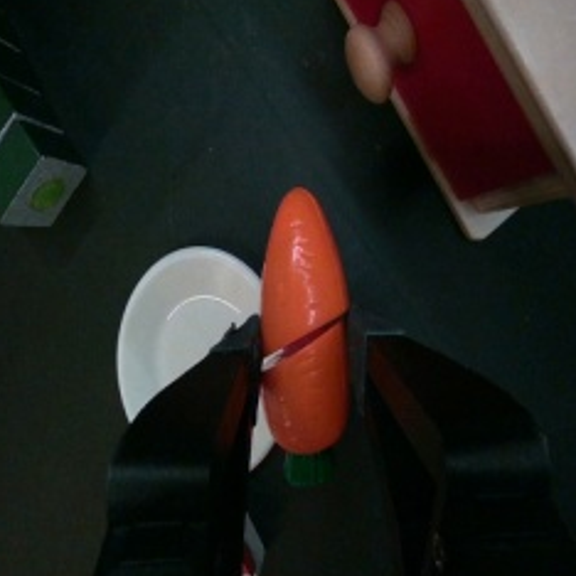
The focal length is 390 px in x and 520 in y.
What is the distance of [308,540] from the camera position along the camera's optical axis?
279mm

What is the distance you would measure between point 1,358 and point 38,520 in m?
0.11

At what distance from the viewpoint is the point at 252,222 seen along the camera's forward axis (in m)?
0.28

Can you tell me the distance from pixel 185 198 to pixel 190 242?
0.081ft

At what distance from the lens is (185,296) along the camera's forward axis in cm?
27.8

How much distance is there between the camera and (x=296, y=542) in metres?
0.28

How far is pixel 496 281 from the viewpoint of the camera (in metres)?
0.25

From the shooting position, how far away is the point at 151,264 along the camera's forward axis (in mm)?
290

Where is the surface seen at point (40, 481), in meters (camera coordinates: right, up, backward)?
(-0.205, -0.120, -0.314)

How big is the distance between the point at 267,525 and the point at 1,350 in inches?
9.55

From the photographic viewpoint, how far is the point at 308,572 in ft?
0.92

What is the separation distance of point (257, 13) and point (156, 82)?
8.4 cm

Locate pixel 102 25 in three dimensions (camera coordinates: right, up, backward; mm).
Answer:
(-143, 152, -293)

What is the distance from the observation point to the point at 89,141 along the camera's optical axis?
296mm

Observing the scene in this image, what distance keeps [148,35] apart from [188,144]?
0.07 m

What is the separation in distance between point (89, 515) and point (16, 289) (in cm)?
15.1

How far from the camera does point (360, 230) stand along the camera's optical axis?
0.27 metres

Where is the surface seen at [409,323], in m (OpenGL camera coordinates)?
(0.082, -0.018, -0.262)
